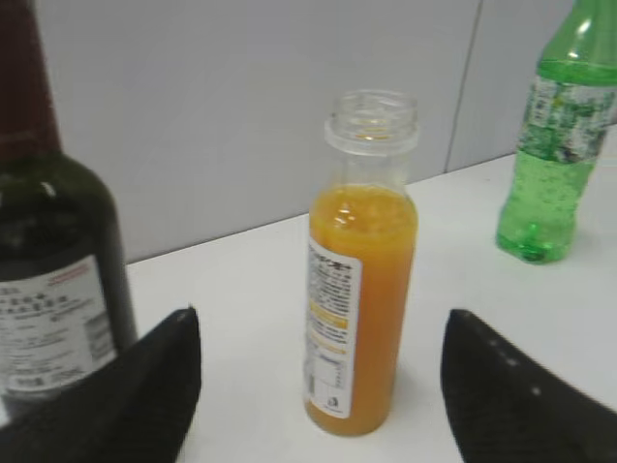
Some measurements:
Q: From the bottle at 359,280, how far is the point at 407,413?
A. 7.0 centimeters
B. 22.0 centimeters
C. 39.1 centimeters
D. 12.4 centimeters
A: D
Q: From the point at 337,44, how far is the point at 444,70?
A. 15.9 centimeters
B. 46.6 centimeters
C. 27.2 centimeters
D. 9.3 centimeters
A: A
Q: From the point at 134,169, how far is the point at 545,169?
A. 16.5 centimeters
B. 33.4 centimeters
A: B
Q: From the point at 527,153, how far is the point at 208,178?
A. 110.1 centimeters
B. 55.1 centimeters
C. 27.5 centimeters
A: C
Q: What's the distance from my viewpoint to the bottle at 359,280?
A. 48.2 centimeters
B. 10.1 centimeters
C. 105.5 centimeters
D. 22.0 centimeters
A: D
